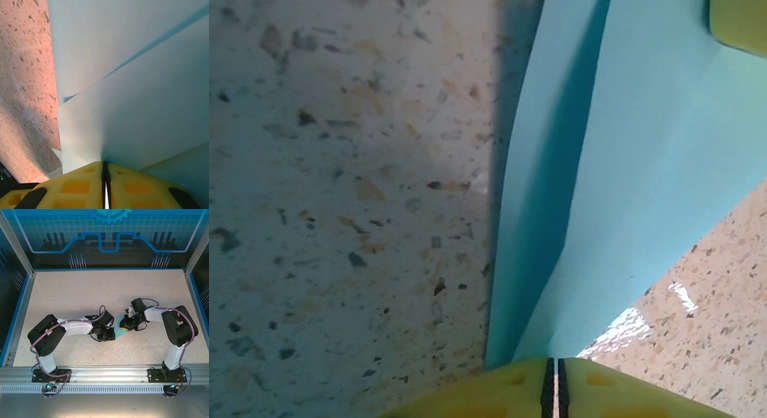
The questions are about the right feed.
- range to the folded light-blue paper at 646,181 from gripper tips (inches): 2
